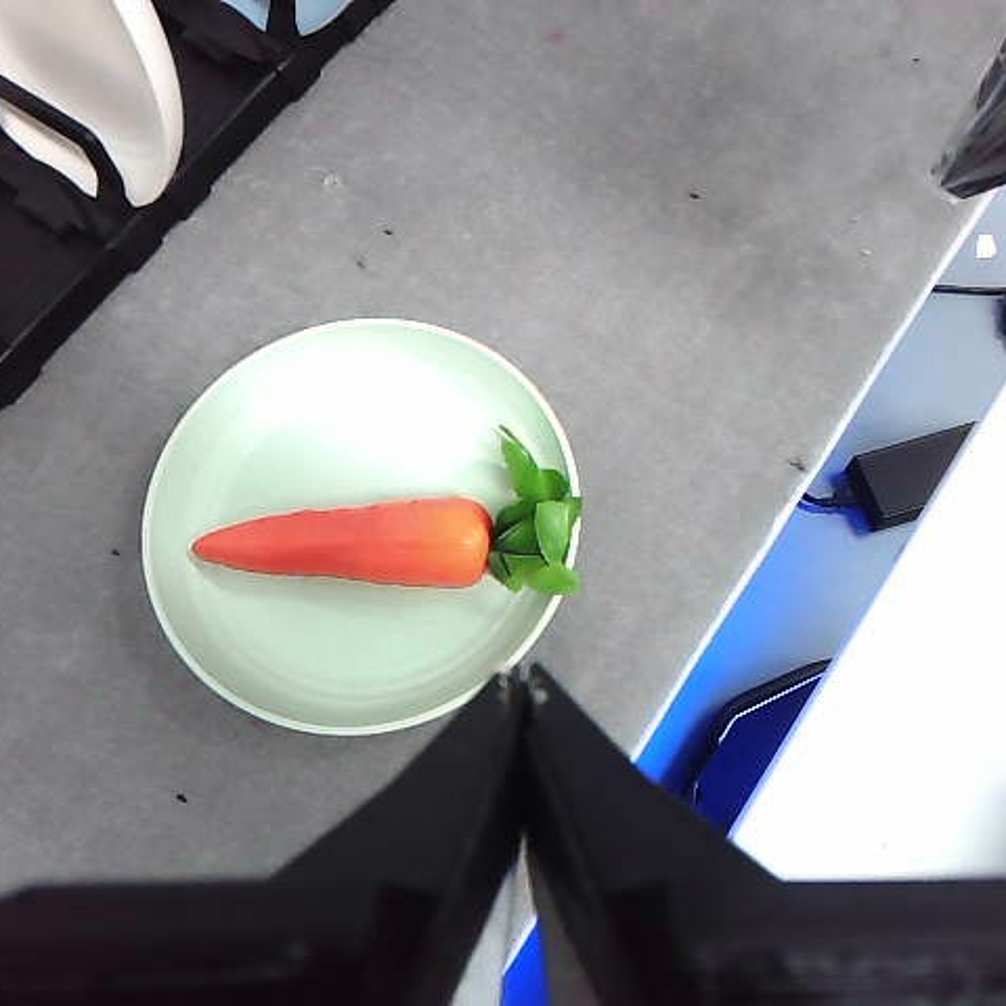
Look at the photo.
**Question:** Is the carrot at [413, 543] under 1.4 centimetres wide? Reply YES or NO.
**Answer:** NO

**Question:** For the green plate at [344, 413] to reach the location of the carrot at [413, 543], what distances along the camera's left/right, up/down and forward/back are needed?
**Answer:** 4.1 centimetres to the right, 6.3 centimetres down and 5.6 centimetres back

